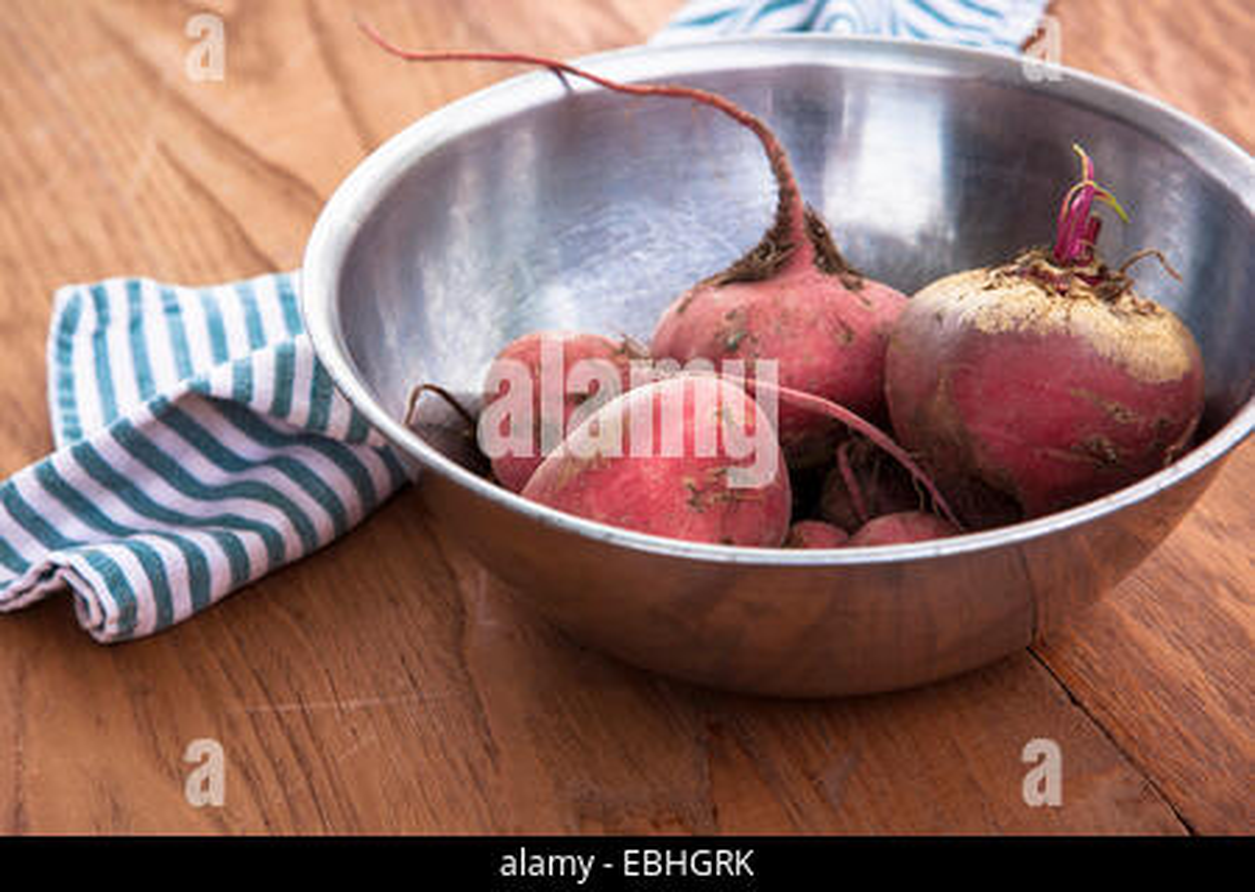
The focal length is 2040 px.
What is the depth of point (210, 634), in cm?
56.9
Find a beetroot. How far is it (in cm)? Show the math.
Location: (765, 288)
Endpoints: (363, 26), (882, 411)
Apparent size = √((882 - 363)² + (411 - 26)²) = 646 px
True size ≈ 18.0 cm
Distance from the camera = focal length × true size / apparent size = 2040 × 18.0 / 646 = 56.8 cm
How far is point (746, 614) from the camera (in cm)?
47.3
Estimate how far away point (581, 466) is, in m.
0.516
